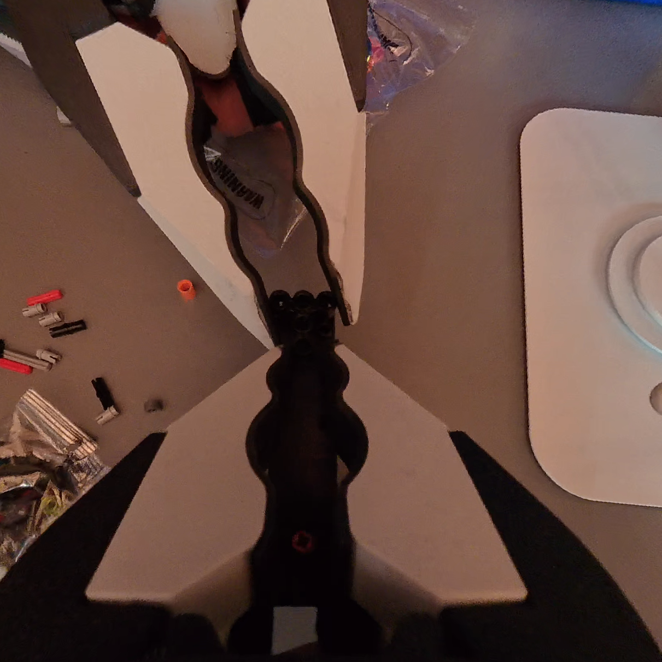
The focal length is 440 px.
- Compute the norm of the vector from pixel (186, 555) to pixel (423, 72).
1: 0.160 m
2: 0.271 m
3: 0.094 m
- 2
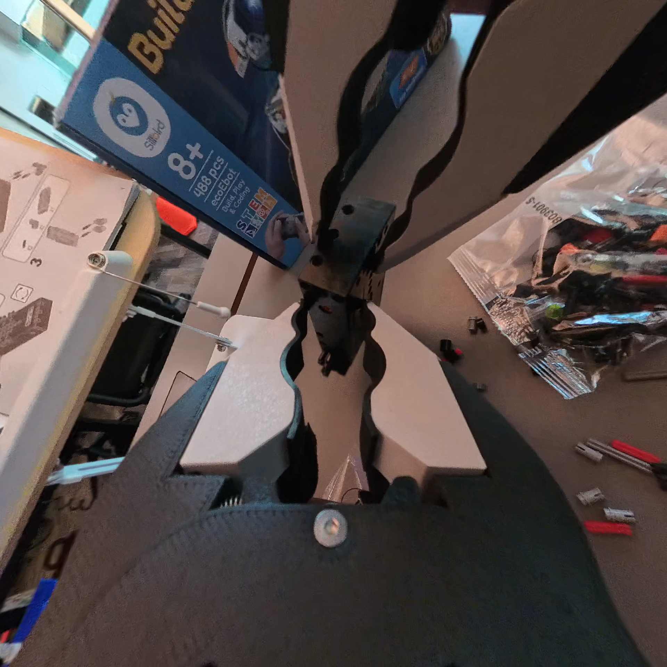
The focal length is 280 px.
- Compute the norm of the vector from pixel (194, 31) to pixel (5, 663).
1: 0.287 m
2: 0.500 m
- 2
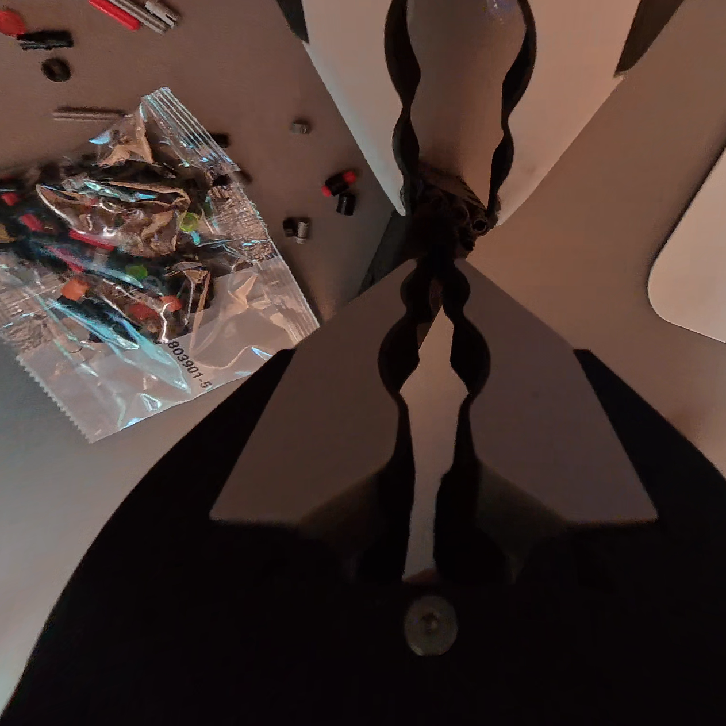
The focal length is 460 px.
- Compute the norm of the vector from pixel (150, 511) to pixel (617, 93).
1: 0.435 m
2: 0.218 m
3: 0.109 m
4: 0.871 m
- 2
